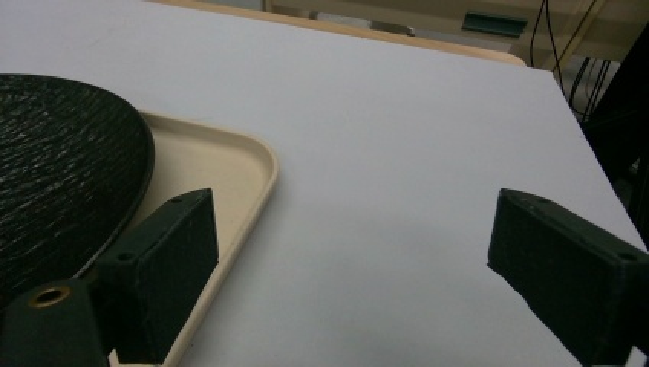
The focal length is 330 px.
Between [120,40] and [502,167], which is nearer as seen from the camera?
[502,167]

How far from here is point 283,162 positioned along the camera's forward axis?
21.1cm

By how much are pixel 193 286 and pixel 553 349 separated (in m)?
0.150

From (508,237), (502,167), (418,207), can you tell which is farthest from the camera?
(502,167)

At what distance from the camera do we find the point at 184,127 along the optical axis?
212mm

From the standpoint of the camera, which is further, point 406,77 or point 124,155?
point 406,77

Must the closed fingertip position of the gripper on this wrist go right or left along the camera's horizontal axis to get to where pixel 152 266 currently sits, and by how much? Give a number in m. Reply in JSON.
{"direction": "left", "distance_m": 0.043}

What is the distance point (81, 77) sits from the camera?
267mm

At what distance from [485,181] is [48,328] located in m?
0.219

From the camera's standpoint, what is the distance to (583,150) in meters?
0.245

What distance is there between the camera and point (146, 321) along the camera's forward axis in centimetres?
6.4

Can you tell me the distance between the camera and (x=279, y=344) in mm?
133

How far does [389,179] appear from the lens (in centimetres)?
20.7

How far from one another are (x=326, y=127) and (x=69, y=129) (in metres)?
0.159

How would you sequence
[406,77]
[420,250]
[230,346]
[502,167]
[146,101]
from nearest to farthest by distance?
[230,346] < [420,250] < [502,167] < [146,101] < [406,77]

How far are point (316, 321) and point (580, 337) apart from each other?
0.095 m

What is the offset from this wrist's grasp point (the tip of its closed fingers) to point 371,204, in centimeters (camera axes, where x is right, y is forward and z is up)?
(1.9, 7.9, -0.3)

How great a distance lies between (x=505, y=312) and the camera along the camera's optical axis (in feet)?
0.492

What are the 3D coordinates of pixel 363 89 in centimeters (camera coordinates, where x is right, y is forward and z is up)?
(3.5, 28.5, 8.2)

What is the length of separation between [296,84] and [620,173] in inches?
46.92

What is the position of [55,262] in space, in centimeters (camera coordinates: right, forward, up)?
(-11.3, 14.0, -3.3)

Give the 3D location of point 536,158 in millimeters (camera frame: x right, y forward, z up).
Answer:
(151, 233, 19)

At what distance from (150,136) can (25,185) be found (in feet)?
0.216

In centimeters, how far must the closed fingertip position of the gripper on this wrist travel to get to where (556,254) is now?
5.8

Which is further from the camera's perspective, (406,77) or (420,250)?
(406,77)

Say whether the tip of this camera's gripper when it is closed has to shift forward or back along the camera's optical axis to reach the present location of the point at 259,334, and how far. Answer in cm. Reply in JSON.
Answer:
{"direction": "forward", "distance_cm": 2.3}

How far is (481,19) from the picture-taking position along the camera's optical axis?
3.941 feet
